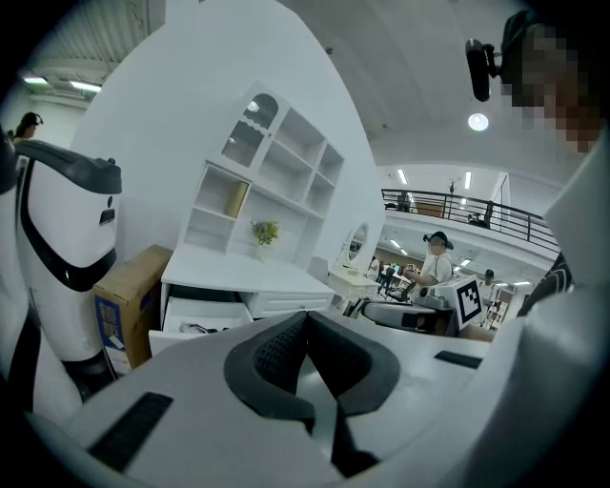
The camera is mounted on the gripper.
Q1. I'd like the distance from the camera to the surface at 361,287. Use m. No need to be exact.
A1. roughly 1.8m

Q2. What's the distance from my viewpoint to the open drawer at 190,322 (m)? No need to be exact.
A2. roughly 0.5m

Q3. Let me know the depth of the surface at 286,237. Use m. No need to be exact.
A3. roughly 1.4m

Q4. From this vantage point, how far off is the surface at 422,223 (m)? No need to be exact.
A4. roughly 3.9m

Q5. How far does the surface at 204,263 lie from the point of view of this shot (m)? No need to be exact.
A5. roughly 0.6m

